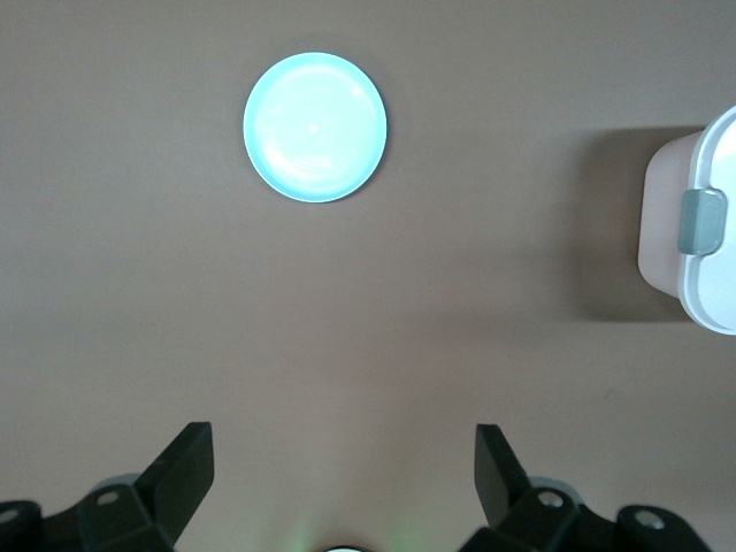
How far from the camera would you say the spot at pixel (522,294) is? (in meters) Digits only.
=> 0.614
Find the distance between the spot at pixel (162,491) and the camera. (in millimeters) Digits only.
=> 117
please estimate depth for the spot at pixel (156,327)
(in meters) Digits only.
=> 0.645
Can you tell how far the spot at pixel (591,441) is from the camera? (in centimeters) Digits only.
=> 64.8
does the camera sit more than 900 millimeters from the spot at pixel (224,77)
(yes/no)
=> No.
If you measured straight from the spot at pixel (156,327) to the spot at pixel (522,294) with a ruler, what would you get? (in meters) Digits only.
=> 0.523
